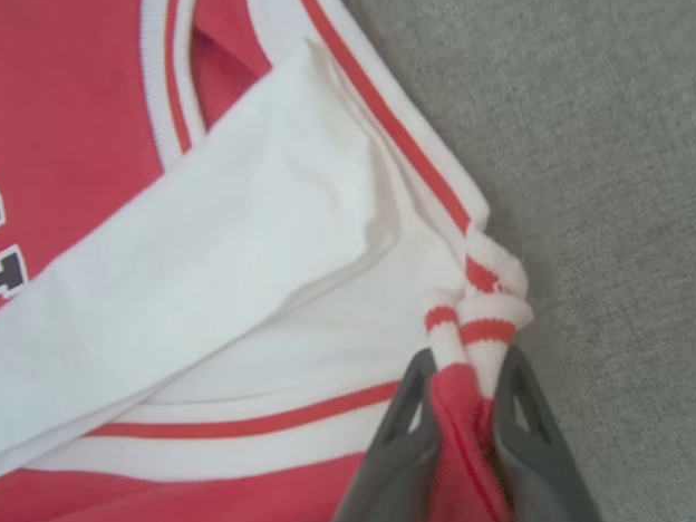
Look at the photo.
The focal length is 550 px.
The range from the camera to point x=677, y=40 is 4.1 in.
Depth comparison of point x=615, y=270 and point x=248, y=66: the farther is point x=248, y=66.
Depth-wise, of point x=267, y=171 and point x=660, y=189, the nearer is point x=660, y=189.
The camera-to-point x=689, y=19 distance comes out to 4.1 in.
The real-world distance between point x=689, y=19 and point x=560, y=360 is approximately 2.9 in.
